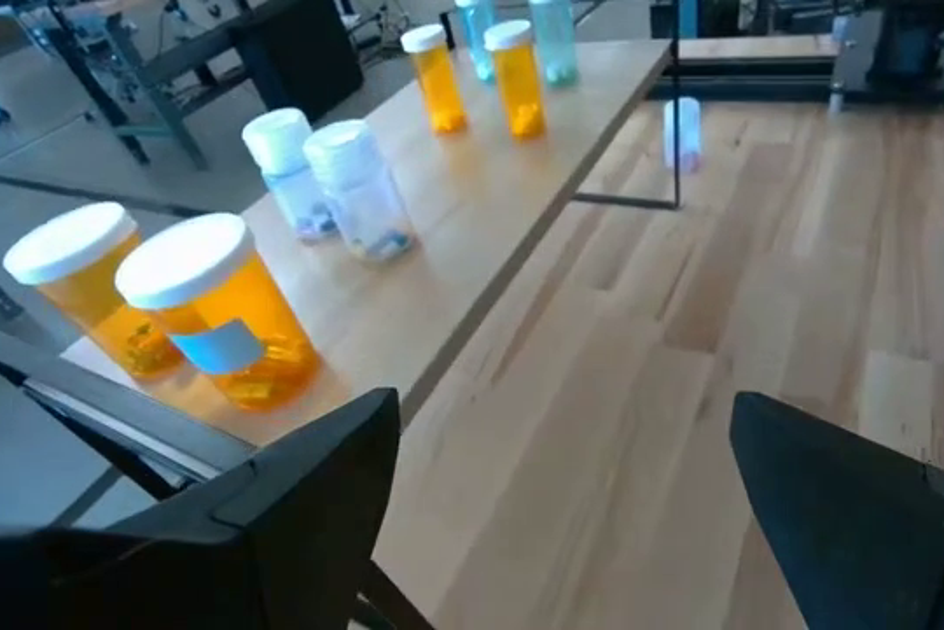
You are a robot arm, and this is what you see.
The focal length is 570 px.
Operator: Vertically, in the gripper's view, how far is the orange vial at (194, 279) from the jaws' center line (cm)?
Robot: 0.3 cm up.
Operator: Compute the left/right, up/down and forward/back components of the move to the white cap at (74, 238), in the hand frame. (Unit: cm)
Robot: 19.1 cm left, 0.9 cm up and 12.4 cm forward.
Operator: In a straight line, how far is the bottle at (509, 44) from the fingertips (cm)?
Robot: ~27.2 cm.
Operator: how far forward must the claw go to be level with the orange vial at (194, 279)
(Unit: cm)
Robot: ~8.8 cm.
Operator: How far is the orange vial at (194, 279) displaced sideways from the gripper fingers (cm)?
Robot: 12.3 cm left.
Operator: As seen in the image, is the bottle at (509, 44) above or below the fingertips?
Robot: Above.
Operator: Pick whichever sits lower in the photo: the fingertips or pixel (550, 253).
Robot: The fingertips.
